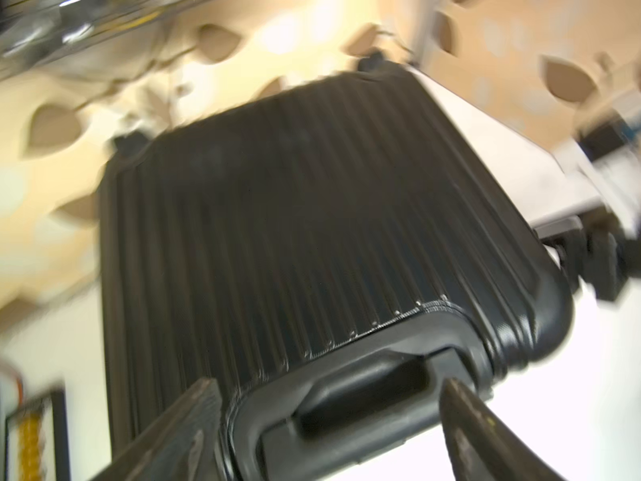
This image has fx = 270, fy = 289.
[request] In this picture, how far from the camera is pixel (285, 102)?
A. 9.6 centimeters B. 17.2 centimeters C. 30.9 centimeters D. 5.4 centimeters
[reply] C. 30.9 centimeters
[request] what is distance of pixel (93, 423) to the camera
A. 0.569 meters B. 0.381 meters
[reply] B. 0.381 meters
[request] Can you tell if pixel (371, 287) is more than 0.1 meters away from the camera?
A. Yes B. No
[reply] A. Yes
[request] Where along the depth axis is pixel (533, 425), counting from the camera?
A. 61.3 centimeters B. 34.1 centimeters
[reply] B. 34.1 centimeters
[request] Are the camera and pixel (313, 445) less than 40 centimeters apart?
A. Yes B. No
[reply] A. Yes
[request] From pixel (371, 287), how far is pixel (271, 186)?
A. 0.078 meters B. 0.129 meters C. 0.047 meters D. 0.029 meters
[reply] B. 0.129 meters
